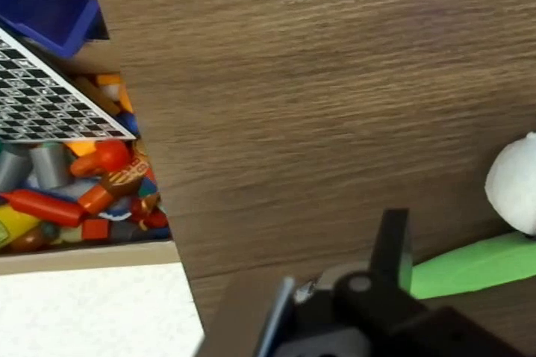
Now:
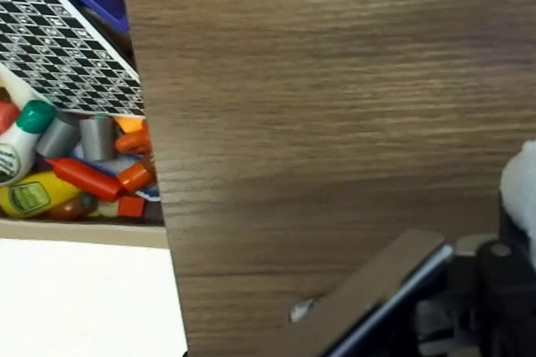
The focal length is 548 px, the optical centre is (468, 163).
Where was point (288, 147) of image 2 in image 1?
[274, 155]
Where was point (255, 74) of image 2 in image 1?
[237, 96]
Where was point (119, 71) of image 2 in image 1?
[65, 96]
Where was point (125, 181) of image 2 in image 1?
[86, 205]
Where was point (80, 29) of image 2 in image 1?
[21, 59]
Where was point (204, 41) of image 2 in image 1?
[189, 74]
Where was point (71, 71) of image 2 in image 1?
[15, 102]
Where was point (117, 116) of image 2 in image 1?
[68, 140]
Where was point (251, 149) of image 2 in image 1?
[241, 161]
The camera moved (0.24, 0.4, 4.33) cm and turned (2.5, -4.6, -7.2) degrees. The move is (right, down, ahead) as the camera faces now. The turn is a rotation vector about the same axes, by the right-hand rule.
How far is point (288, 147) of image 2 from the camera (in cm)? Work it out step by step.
In image 1: (274, 155)
Lens distortion: small
Without the rotation = (274, 155) rotated by (-2.5, 4.6, 7.2) degrees = (323, 158)
Parallax in x = 323 - 288 = 35 px
Pixels from centre = 323 - 468 = -145 px
Depth = (focal length * move right - pixels from centre * move ahead) / parallax = (548 * 0.24 - (-145) * 4.33) / 35 = (131.52 - (-627.85)) / 35 = 759.37 / 35 = 21.7 cm
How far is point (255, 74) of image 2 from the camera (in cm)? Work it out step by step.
In image 1: (237, 96)
Lens distortion: small
Without the rotation = (237, 96) rotated by (-2.5, 4.6, 7.2) degrees = (296, 97)
Parallax in x = 296 - 255 = 41 px
Pixels from centre = 296 - 468 = -172 px
Depth = (focal length * move right - pixels from centre * move ahead) / parallax = (548 * 0.24 - (-172) * 4.33) / 41 = (131.52 - (-744.76)) / 41 = 876.28 / 41 = 21.4 cm
